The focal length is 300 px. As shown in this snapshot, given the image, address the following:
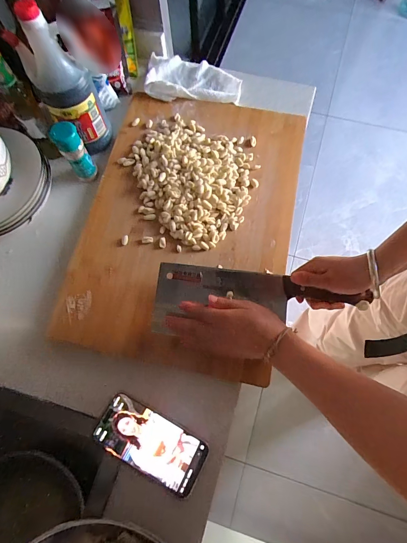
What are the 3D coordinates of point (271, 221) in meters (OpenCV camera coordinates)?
(0.113, -0.082, 0.504)

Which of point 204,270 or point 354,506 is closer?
point 204,270

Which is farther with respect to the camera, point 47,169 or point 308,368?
point 47,169

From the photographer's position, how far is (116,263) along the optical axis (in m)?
0.48

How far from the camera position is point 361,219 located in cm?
143.9

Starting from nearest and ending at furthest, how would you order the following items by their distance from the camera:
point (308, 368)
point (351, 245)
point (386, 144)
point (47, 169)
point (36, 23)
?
point (308, 368), point (36, 23), point (47, 169), point (351, 245), point (386, 144)

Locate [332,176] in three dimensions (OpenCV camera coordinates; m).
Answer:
(0.645, -0.476, 1.521)

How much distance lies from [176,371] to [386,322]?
0.43 metres

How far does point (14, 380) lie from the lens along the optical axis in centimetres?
45.9

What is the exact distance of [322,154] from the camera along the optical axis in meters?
1.55

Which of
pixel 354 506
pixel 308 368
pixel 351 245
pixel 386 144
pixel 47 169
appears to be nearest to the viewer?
pixel 308 368

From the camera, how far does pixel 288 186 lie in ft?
1.73

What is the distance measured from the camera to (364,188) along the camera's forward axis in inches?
60.41

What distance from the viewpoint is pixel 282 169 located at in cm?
54.1

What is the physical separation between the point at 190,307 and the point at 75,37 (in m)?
0.53

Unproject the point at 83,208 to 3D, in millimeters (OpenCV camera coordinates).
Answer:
(-209, -109, 529)

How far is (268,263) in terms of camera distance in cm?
47.6

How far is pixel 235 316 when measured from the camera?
0.40 m

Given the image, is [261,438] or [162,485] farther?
[261,438]

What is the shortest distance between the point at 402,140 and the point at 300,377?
1.88 metres

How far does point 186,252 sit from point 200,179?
0.13 metres

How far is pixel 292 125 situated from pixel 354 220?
100.7 centimetres

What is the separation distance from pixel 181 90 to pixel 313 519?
4.632ft
